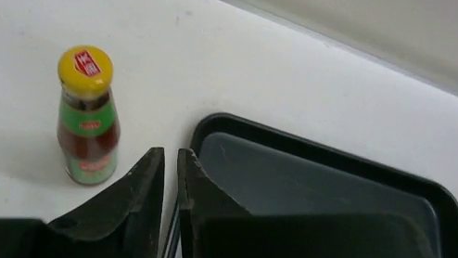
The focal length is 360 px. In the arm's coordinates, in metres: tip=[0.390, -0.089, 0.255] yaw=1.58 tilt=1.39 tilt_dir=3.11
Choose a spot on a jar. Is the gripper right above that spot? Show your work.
Jar: pixel (88, 132)
Going straight down, the gripper lands at: (118, 247)
Offset right in the image ~ -0.037 m
Offset up in the image ~ 0.058 m
Image right, in the arm's axes = (cos(yaw), sin(yaw)) = (cos(1.58), sin(1.58)) = (-0.009, 1.000)
Image up, in the arm's axes = (-sin(yaw), cos(yaw)) = (-1.000, -0.009)
Move = offset right * image right + offset up * image up = -0.037 * (-0.009, 1.000) + 0.058 * (-1.000, -0.009) = (-0.058, -0.038) m
Goal = tip + move = (0.390, -0.089) + (-0.058, -0.038) = (0.332, -0.127) m
Length of the move = sqrt((-0.058)**2 + (-0.038)**2) = 0.069 m
Lined up (within 0.02 m)? 0.069 >= 0.02, so no
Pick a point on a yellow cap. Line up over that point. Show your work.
Yellow cap: pixel (86, 70)
Going straight down, the gripper lands at: (118, 247)
Offset right in the image ~ -0.041 m
Offset up in the image ~ 0.071 m
Image right, in the arm's axes = (cos(yaw), sin(yaw)) = (cos(1.58), sin(1.58)) = (-0.009, 1.000)
Image up, in the arm's axes = (-sin(yaw), cos(yaw)) = (-1.000, -0.009)
Move = offset right * image right + offset up * image up = -0.041 * (-0.009, 1.000) + 0.071 * (-1.000, -0.009) = (-0.071, -0.042) m
Goal = tip + move = (0.390, -0.089) + (-0.071, -0.042) = (0.319, -0.131) m
Length of the move = sqrt((-0.071)**2 + (-0.042)**2) = 0.082 m
Lined up before the move (within 0.02 m)? 0.082 >= 0.02, so no
